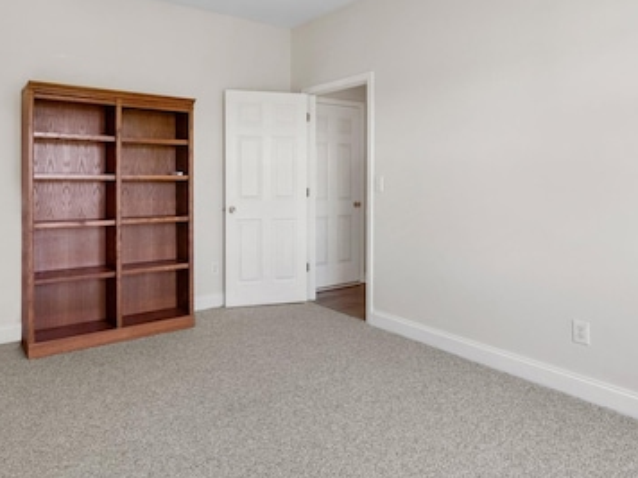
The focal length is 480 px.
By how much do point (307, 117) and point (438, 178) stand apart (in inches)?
61.6

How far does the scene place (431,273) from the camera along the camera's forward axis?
3.59 m

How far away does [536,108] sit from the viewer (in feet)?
9.48

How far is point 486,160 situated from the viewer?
3172 millimetres

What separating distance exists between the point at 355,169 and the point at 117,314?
313cm

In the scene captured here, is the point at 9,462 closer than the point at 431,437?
Yes

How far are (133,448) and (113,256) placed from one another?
171 centimetres

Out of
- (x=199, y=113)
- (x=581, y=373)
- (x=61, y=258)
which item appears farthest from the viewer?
(x=199, y=113)

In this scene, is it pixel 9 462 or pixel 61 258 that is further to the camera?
pixel 61 258

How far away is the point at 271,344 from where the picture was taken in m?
3.47

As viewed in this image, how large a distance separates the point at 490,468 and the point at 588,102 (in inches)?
74.4

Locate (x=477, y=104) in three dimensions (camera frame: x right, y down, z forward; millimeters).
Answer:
(1018, -895, 3175)

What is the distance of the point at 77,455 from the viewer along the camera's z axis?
2.03 metres

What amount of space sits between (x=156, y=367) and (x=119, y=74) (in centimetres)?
228

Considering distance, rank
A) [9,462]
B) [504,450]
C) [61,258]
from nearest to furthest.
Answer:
[9,462]
[504,450]
[61,258]

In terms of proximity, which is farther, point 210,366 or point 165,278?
point 165,278

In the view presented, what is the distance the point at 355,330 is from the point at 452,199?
4.17 feet

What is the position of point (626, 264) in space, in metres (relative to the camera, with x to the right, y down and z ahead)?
(1.53, 0.10, 2.65)

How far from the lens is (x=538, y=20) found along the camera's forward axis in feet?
9.24

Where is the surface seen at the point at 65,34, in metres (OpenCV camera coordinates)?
(-1.93, -1.55, 3.25)

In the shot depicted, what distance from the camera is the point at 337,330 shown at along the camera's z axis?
388 cm

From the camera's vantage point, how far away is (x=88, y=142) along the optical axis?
3.39m

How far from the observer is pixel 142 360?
10.1ft
